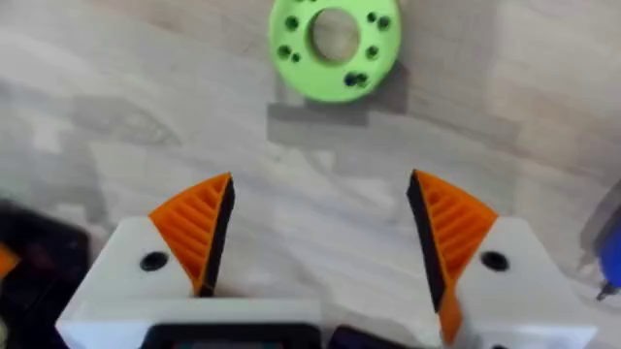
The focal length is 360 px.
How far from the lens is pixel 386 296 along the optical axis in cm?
36.3

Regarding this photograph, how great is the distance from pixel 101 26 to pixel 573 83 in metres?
0.355

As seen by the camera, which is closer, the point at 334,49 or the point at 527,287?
the point at 527,287

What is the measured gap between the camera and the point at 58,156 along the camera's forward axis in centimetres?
35.2

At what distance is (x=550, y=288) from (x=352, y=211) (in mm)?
226

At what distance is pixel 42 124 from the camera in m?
0.337

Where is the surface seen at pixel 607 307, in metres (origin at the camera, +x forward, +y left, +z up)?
(0.324, -0.267, -0.127)

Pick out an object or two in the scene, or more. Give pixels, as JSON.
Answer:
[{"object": "green ring", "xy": [335, 44]}]

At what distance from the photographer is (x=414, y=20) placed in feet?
0.794

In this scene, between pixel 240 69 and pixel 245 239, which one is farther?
pixel 245 239

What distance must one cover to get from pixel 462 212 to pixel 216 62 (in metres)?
0.222

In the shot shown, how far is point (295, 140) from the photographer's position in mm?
299

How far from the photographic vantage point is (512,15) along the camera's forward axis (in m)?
0.231

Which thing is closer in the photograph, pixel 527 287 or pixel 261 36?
pixel 527 287

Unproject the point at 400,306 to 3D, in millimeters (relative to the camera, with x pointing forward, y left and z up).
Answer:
(367, -88, -143)

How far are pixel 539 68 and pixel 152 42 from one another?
0.286 m

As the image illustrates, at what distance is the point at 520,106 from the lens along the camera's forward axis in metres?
0.255

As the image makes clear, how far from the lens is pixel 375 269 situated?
1.147ft
